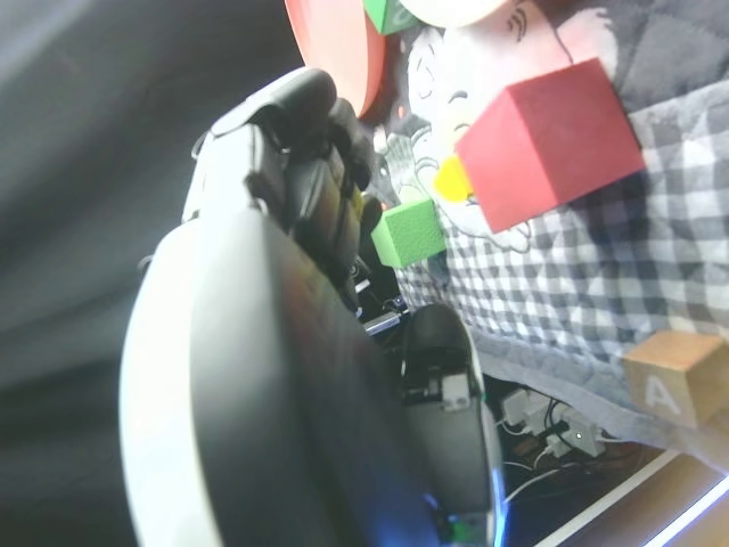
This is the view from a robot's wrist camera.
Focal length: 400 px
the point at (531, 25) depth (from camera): 0.165m
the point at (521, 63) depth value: 0.179m
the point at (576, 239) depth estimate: 0.199m
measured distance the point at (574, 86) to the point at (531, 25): 0.051m
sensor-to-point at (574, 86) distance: 0.138m
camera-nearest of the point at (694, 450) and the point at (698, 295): the point at (698, 295)
